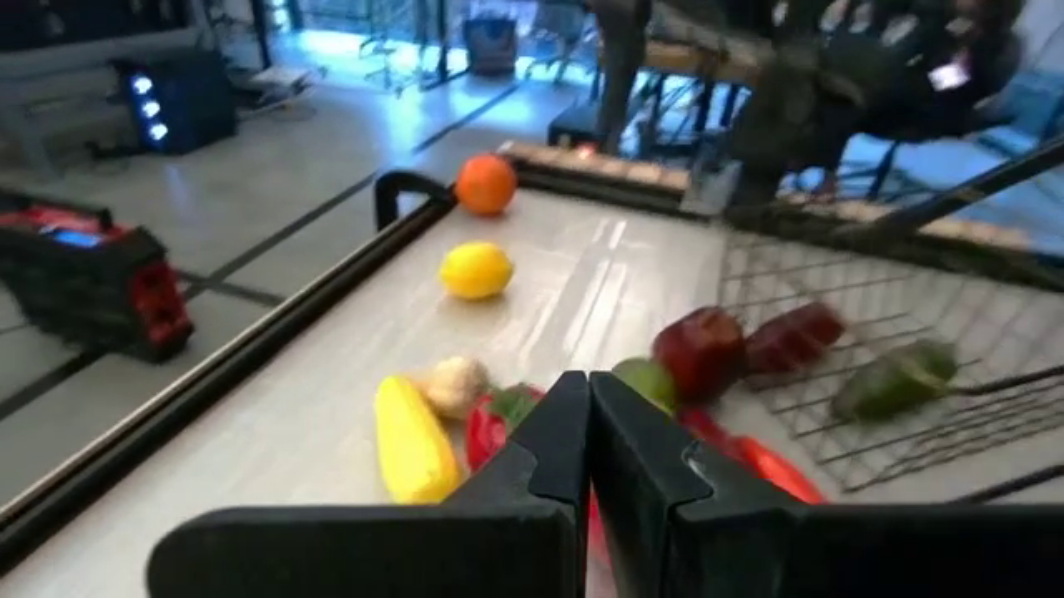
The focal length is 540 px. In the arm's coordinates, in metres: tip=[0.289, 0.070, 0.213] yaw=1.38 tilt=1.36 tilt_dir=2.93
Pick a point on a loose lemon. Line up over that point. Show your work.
Loose lemon: at (477, 269)
Going straight down, the gripper lands: below the picture
Gap right in the picture ≈ -0.054 m
Gap up in the picture ≈ 0.360 m
Picture right, in the arm's axes = (cos(yaw), sin(yaw)) = (cos(1.38), sin(1.38)) = (0.190, 0.982)
Picture up, in the arm's axes = (-sin(yaw), cos(yaw)) = (-0.982, 0.190)
Move = gap right × picture right + gap up × picture up = -0.054 × (0.190, 0.982) + 0.360 × (-0.982, 0.190) = (-0.364, 0.015) m
Target = tip + move = (0.289, 0.070) + (-0.364, 0.015) = (-0.075, 0.085) m
Distance to move = √((-0.364)² + 0.015²) = 0.364 m
Lined up to begin with (within 0.02 m)? 0.364 ≥ 0.02, so no
